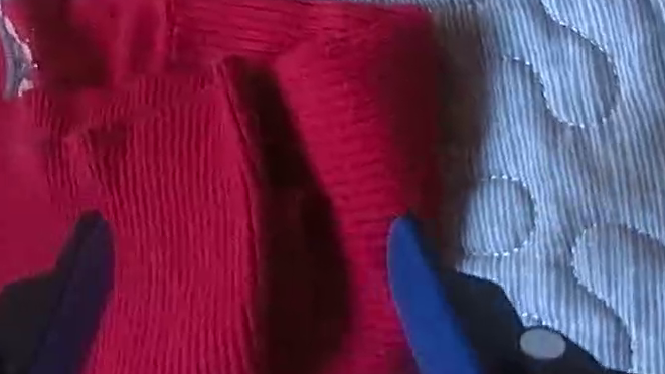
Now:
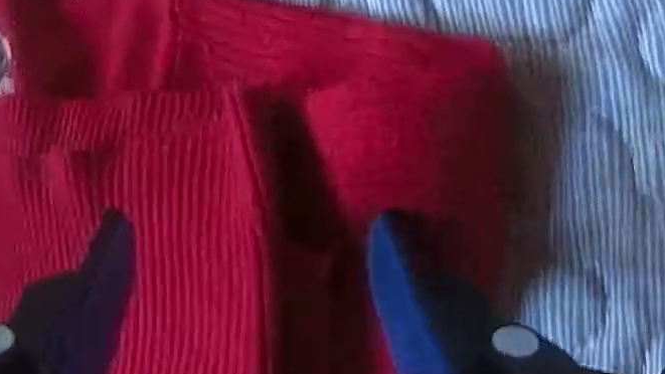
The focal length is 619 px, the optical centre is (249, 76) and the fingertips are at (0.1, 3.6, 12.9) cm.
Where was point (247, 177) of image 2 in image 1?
[236, 136]
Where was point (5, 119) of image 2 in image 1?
[27, 114]
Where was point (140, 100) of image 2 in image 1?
[144, 83]
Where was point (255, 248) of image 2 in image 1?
[245, 195]
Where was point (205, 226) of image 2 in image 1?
[203, 181]
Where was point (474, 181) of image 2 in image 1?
[412, 114]
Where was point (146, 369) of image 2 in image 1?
[158, 314]
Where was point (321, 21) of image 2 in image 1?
[290, 5]
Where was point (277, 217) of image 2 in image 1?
[261, 167]
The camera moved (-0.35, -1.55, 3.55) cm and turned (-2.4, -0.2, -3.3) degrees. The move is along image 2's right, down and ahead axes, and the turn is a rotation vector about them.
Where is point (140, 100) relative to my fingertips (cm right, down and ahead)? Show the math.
In image 1: (144, 83)
Lens distortion: small
Without the rotation = (144, 83) rotated by (2.4, 0.2, 3.3) degrees = (147, 51)
Parallax in y = 51 - 100 = -49 px
Pixels from centre = 51 - 76 = -25 px
Depth = (focal length * move down - pixels from centre * move ahead) / parallax = (619 * (-1.55) - (-25) * 3.55) / (-49) = (-959.45 - (-88.75)) / (-49) = -870.7 / (-49) = 17.8 cm
Right of the camera = (x - centre x) * depth / focal length = (140 - 249) * 17.8 / 619 = -3.1 cm
Down from the camera = (y - centre y) * depth / focal length = (100 - 76) * 17.8 / 619 = 0.7 cm
From the fingertips = (right, down, depth) - fingertips = (-3.1, 0.7, 17.8) - (0.1, 3.6, 12.9) = (-3.2, -2.9, 4.9) cm
Between the fingers? no
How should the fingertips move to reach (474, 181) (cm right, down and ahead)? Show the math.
In image 1: (412, 114)
Lens distortion: large, but it mostly cancels out here
Without the rotation = (412, 114) rotated by (2.4, 0.2, 3.3) degrees = (412, 97)
Parallax in y = 97 - 181 = -84 px
Pixels from centre = 97 - 76 = 21 px
Depth = (focal length * move down - pixels from centre * move ahead) / parallax = (619 * (-1.55) - 21 * 3.55) / (-84) = (-959.45 - 74.55) / (-84) = -1034 / (-84) = 12.3 cm
Right of the camera: about 4.7 cm
Down from the camera: about 2.2 cm
From the fingertips = (right, down, depth) - fingertips = (4.7, 2.2, 12.3) - (0.1, 3.6, 12.9) = (4.6, -1.4, -0.6) cm
Between the fingers? maybe
